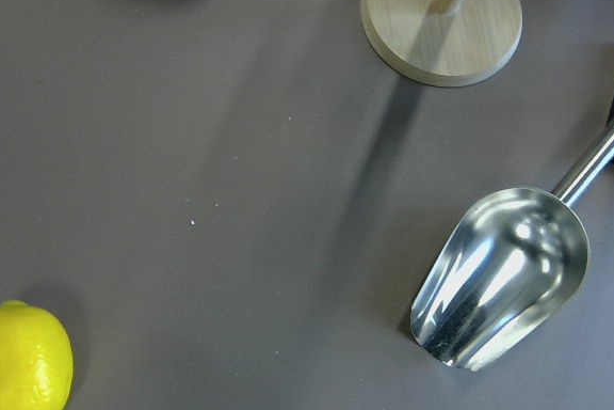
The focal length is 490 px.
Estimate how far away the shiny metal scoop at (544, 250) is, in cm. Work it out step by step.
Physical size ≈ 9.2 cm
Edges: (495, 192), (578, 290)
Size in the image = √((578 − 495)² + (290 − 192)²) = 128 px
Distance = focal length × physical size ÷ size in the image = 490 × 9.2 ÷ 128 = 35.2 cm
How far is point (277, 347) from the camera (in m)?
0.371
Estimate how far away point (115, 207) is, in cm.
38.9
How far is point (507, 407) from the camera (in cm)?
37.2
